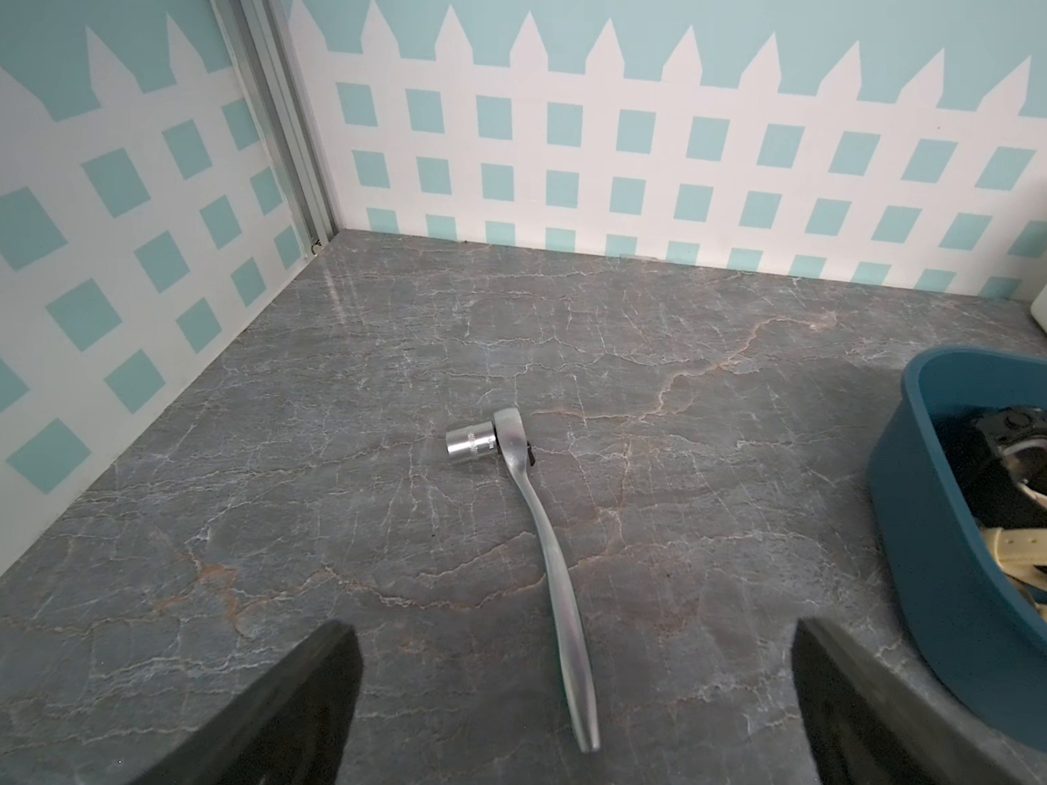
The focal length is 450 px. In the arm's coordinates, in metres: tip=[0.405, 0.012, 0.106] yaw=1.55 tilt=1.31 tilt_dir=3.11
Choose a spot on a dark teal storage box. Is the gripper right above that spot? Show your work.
Dark teal storage box: pixel (1006, 673)
Going straight down, the gripper lands at: (557, 763)
Error right in the picture ≈ 0.157 m
Error up in the picture ≈ 0.019 m
Picture right, in the arm's axes = (cos(yaw), sin(yaw)) = (cos(1.55), sin(1.55)) = (0.021, 1.000)
Picture up, in the arm's axes = (-sin(yaw), cos(yaw)) = (-1.000, 0.021)
Move = error right × picture right + error up × picture up = 0.157 × (0.021, 1.000) + 0.019 × (-1.000, 0.021) = (-0.016, 0.157) m
New position = tip + move = (0.405, 0.012) + (-0.016, 0.157) = (0.389, 0.169) m
Length of the move = √((-0.016)² + 0.157²) = 0.158 m
Lined up (within 0.02 m)? 0.158 ≥ 0.02, so no
